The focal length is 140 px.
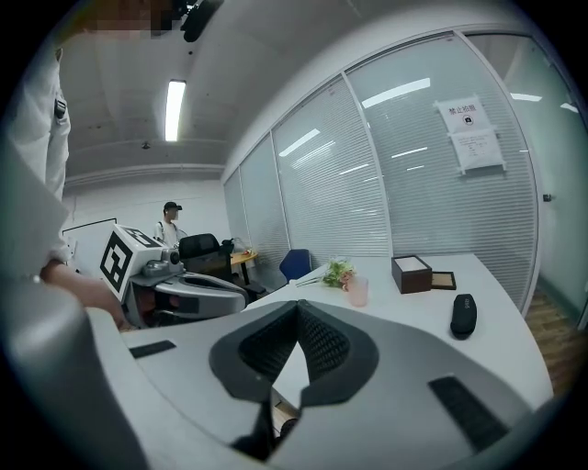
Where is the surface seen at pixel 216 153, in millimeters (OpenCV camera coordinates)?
(-2020, -1963, 2863)

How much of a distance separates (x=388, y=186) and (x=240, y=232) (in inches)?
104.98

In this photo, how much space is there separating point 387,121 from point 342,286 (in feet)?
3.67

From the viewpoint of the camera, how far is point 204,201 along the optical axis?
113.93 inches

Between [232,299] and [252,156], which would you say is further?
[252,156]

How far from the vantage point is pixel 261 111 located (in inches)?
63.37

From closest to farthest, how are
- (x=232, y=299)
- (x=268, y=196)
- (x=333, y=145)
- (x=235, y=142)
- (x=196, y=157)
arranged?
1. (x=232, y=299)
2. (x=333, y=145)
3. (x=268, y=196)
4. (x=235, y=142)
5. (x=196, y=157)

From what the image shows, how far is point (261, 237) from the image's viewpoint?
7.010ft

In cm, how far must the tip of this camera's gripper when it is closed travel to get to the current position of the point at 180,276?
15.6

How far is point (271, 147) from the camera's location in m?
1.61

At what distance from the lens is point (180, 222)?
2.53m

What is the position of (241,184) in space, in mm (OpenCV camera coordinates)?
(-1055, -893, 2383)

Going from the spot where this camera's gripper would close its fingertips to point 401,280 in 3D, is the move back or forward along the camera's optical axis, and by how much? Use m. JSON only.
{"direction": "forward", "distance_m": 0.341}

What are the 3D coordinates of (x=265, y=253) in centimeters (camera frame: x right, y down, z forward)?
(-51.0, 32.2, 214.0)

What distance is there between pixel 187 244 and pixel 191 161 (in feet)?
9.03

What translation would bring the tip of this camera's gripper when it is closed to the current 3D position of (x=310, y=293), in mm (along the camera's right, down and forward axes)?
(67, 237, 534)

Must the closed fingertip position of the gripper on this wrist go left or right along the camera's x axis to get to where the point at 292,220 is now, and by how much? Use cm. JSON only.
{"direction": "left", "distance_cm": 5.9}

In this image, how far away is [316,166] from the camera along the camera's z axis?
1206mm

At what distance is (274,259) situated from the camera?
1985 millimetres

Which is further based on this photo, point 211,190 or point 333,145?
point 211,190

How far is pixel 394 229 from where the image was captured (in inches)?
33.66

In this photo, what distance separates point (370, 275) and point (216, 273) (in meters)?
1.18

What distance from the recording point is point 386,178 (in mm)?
832

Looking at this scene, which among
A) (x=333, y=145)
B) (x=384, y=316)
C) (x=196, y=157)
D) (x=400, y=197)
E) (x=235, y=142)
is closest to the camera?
(x=384, y=316)

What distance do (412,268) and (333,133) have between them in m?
1.15

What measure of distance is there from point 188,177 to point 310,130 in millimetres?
3119

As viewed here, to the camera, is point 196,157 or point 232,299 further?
point 196,157
